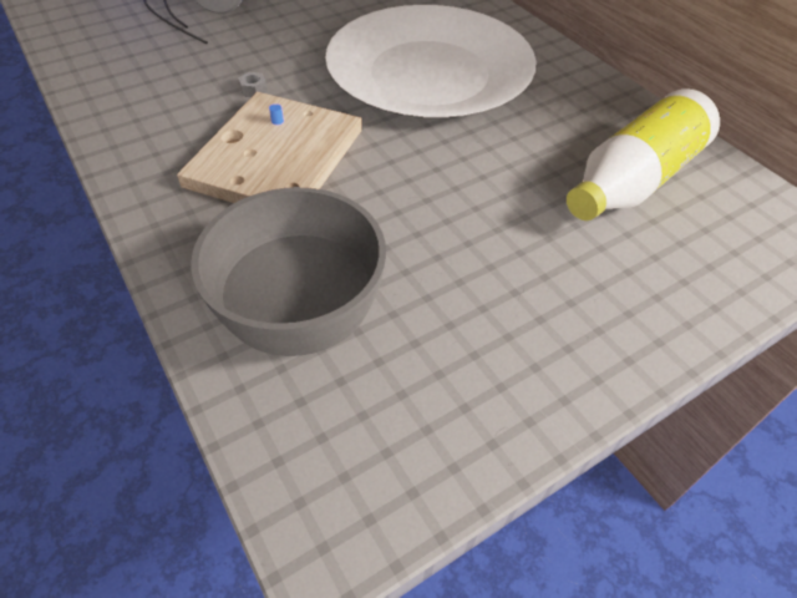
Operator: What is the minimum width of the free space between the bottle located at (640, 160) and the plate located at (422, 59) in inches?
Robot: 4.4 inches.
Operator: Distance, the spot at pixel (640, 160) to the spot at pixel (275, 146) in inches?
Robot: 12.6 inches.
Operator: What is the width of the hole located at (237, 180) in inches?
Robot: 0.5 inches.
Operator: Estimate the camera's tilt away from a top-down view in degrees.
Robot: 39°.
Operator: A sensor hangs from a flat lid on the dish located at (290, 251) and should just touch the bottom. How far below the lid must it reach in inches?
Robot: 1.6 inches.
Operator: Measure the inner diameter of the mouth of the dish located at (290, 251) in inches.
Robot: 5.0 inches.
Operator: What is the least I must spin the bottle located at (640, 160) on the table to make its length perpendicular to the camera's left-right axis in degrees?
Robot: 44°.
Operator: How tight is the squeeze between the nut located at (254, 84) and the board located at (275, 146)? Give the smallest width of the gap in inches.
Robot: 0.4 inches.
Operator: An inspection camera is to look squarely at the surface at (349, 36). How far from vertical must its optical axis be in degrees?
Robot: 25°.
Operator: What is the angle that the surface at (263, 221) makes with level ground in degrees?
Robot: 77°.
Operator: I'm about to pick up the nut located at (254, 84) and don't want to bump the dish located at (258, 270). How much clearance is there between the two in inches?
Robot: 8.1 inches.
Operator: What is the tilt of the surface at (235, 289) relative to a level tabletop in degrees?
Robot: 0°.
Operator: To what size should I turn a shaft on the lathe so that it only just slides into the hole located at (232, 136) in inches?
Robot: 0.8 inches.
